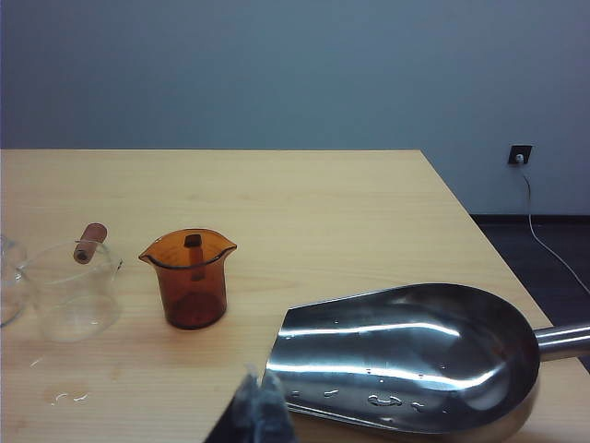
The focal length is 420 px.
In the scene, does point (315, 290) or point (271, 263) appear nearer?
point (315, 290)

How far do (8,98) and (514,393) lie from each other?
6.398 ft

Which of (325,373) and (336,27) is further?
(336,27)

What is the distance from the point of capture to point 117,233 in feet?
1.52

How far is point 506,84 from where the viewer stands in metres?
1.73

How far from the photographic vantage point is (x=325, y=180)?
600 millimetres

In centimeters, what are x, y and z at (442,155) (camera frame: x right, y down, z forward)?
(63.2, -28.6, 186.3)

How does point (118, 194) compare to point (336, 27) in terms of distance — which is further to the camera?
point (336, 27)

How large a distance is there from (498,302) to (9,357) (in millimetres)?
345

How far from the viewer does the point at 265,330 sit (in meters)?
0.33

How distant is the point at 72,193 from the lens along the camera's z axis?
0.55 m

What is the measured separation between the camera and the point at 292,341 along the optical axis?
0.975 feet

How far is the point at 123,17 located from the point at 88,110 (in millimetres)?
388

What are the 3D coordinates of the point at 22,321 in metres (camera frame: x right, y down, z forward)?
(-0.223, 0.082, 0.338)

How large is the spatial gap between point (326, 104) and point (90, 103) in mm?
928

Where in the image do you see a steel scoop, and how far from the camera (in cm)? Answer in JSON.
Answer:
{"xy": [406, 355], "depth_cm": 27.8}

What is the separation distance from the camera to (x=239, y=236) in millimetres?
459

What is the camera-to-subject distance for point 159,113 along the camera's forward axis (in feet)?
5.51
